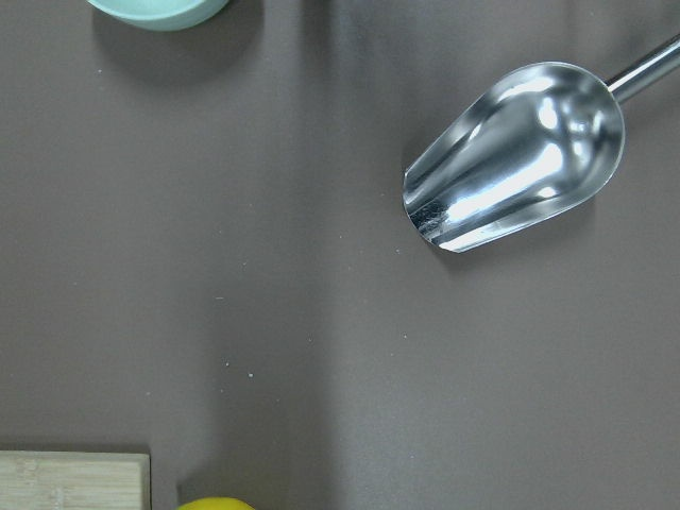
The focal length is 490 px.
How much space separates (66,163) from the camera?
380 mm

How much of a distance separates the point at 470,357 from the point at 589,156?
0.523 ft

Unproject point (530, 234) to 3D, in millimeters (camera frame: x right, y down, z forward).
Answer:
(137, -14, 357)

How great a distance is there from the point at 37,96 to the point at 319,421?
13.07 inches

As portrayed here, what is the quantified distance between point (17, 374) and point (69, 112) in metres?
0.206

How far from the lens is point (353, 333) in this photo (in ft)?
1.189

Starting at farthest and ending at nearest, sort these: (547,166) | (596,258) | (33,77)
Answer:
(33,77) → (596,258) → (547,166)

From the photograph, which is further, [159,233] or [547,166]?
[159,233]

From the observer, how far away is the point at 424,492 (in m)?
0.355

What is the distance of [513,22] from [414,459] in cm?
32.9

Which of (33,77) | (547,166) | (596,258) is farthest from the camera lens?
(33,77)

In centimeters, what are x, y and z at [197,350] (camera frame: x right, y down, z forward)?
(-10.8, 7.3, 36.9)

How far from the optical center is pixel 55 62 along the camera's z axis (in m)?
0.383

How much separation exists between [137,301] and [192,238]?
0.064m

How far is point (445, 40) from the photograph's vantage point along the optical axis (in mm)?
366

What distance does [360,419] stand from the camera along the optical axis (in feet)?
1.181

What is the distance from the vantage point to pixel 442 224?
34.7 centimetres

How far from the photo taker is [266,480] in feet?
1.189

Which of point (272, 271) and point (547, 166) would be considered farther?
point (272, 271)

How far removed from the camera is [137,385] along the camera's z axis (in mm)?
370

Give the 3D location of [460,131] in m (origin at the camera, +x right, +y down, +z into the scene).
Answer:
(0.082, -0.084, 0.337)

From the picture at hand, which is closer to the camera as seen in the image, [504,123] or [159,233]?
[504,123]

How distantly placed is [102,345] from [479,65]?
13.89 inches
